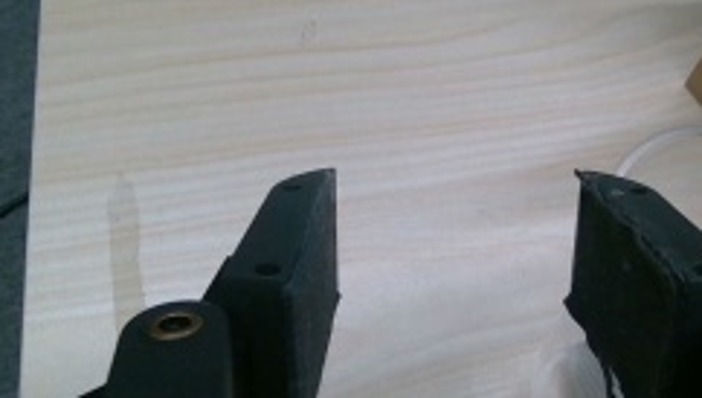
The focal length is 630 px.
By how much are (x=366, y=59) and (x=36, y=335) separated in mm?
163

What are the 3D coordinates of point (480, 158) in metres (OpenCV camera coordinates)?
(0.051, -0.016, 0.245)

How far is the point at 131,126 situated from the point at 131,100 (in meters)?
0.014

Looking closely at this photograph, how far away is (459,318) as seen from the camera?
20.7 centimetres

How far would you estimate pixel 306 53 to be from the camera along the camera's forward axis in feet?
0.903

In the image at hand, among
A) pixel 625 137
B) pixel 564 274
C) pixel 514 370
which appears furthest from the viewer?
pixel 625 137

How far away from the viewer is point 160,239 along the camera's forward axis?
0.221 m

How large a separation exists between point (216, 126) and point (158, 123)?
0.022m

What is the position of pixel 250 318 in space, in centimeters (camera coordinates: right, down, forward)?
(-1.2, 1.4, 7.6)

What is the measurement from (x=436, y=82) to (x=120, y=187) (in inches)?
5.23

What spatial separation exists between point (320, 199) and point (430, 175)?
0.146 meters

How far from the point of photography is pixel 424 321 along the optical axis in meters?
0.206

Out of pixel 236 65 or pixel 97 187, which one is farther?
pixel 236 65

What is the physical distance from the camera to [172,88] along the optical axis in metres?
0.261

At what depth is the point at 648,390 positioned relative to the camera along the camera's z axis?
77mm

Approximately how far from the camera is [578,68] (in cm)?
27.7

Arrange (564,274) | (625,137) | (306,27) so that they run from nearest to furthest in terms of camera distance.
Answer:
(564,274) < (625,137) < (306,27)

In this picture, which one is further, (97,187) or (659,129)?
(659,129)

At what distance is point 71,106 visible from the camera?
0.254 metres

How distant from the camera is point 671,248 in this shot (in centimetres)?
7.7

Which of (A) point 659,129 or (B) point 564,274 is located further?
(A) point 659,129

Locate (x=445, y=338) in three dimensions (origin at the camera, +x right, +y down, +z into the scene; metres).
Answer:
(0.031, 0.045, 0.203)

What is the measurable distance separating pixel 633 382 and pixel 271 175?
0.173 metres
